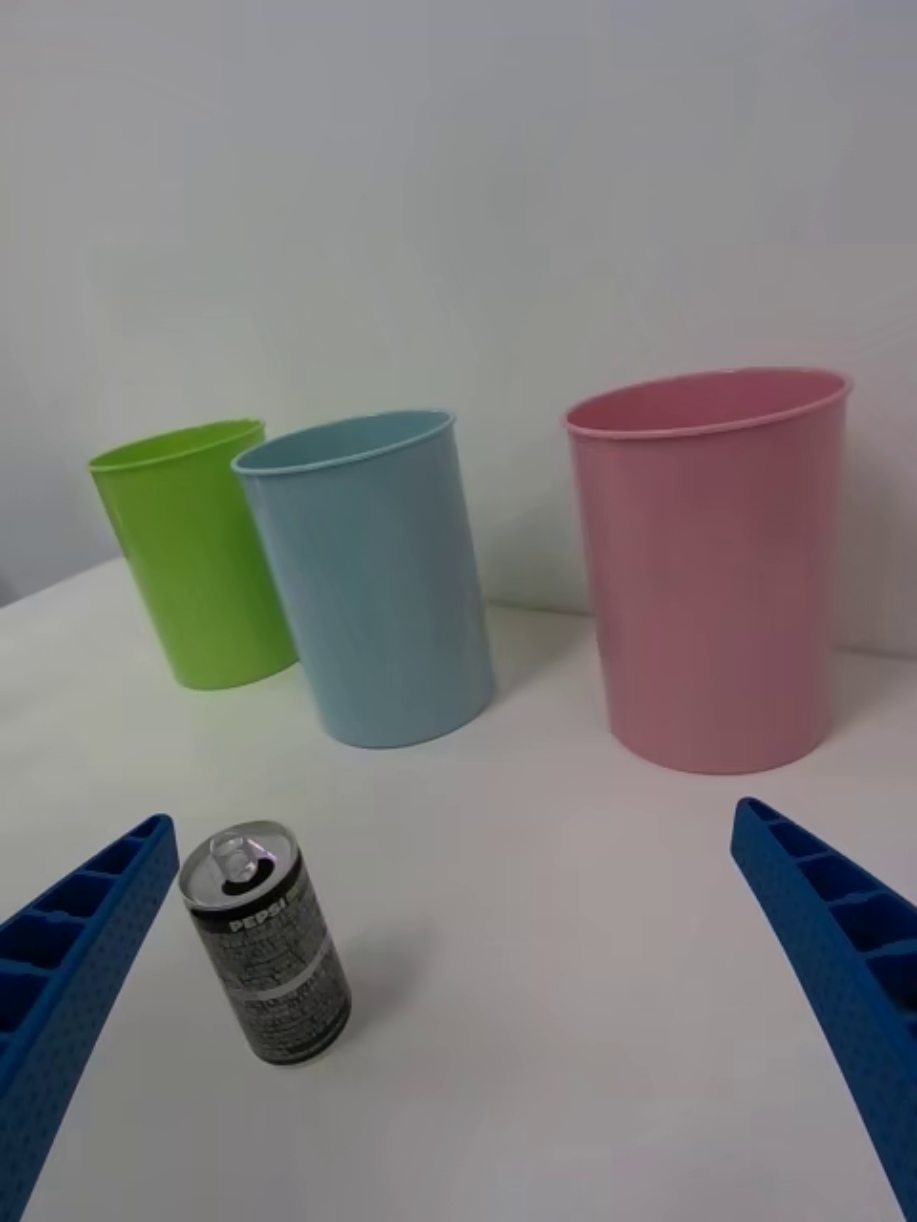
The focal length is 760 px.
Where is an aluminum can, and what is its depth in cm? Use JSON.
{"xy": [268, 946], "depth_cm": 31.5}
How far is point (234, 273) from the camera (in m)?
0.78
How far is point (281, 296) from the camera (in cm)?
76.0
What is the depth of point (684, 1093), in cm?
30.3
